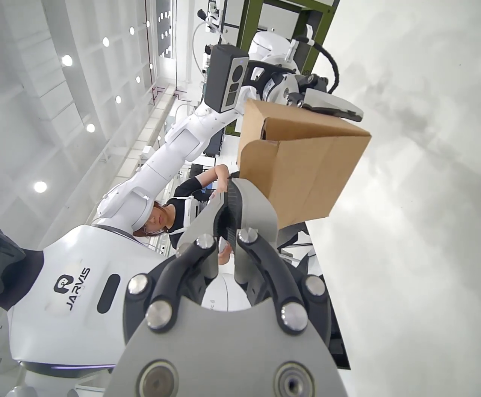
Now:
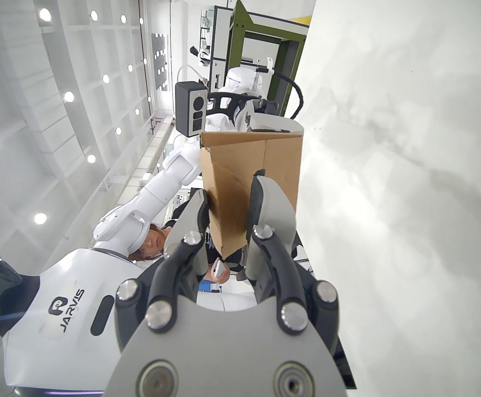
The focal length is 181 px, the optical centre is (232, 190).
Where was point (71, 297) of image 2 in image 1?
[76, 276]
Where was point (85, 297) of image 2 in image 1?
[91, 275]
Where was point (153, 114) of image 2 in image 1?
[154, 83]
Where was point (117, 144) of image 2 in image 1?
[116, 114]
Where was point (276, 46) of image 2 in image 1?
[296, 14]
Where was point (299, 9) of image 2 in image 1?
out of view
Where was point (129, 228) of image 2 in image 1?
[131, 205]
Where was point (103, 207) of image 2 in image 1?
[103, 178]
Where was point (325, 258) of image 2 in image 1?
[332, 250]
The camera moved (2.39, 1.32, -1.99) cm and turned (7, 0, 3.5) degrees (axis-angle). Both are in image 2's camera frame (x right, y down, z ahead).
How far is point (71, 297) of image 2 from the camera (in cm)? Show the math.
In image 1: (76, 276)
Lens distortion: too large to triangulate
Estimated depth ≈ 31.8 cm
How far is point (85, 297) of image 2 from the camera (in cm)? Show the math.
In image 1: (91, 275)
Lens distortion: too large to triangulate
Estimated depth ≈ 32.7 cm
